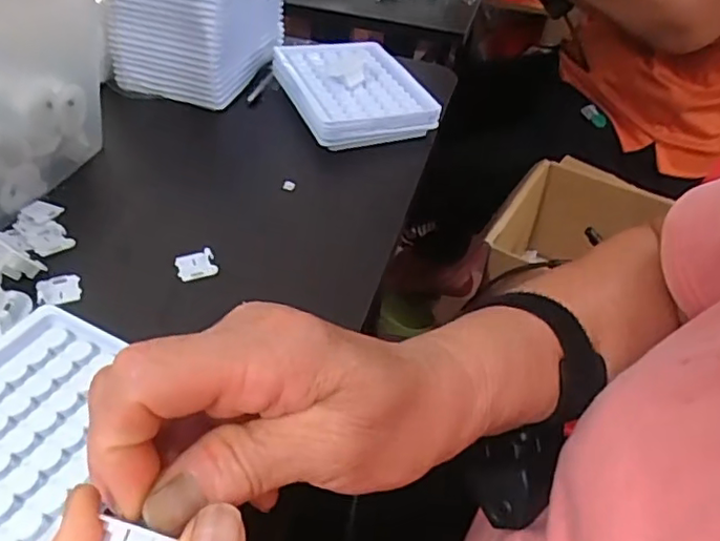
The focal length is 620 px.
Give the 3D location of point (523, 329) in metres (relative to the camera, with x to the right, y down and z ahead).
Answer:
(0.073, 0.026, 0.279)

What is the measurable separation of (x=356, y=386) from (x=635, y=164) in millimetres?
830

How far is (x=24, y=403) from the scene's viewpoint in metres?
0.269

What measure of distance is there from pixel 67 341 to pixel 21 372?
2.4cm

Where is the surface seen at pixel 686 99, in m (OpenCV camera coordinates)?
(0.435, -0.227, 0.829)

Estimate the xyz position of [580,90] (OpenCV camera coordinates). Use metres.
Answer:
(0.307, -0.249, 0.865)

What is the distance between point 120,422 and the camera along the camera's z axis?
0.177m

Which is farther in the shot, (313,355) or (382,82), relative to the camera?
(382,82)

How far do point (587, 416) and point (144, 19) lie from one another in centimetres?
40.7

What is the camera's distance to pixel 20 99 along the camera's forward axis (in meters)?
0.362

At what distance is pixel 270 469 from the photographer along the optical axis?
0.192 m

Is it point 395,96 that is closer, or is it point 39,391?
point 39,391

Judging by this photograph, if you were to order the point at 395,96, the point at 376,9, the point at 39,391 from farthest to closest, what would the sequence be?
1. the point at 376,9
2. the point at 395,96
3. the point at 39,391

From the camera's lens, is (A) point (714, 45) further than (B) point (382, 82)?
Yes

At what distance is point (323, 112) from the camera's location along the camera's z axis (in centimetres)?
45.2

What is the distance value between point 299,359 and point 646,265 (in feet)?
0.750

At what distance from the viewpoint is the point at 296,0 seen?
66.0 centimetres

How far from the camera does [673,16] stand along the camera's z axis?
72.6cm

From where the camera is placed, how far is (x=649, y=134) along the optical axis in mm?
866

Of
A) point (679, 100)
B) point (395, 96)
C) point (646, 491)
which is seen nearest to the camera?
point (646, 491)

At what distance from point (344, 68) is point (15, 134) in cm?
24.5

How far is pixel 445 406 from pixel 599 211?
2.239 feet

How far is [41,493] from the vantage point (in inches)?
9.44
